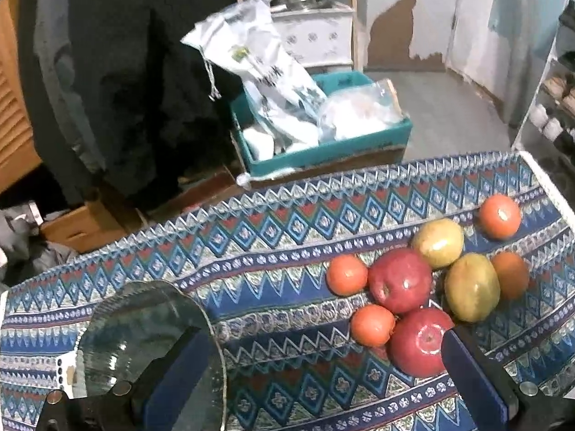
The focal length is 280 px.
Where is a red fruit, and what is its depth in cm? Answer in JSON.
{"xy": [400, 278], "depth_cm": 27.7}
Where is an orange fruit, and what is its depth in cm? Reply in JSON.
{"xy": [372, 323], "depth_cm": 27.2}
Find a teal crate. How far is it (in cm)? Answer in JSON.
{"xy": [329, 82], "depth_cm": 64.0}
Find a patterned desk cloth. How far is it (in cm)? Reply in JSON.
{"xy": [329, 429], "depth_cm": 23.5}
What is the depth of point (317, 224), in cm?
37.4
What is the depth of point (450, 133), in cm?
110.3
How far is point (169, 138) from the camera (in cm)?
53.6
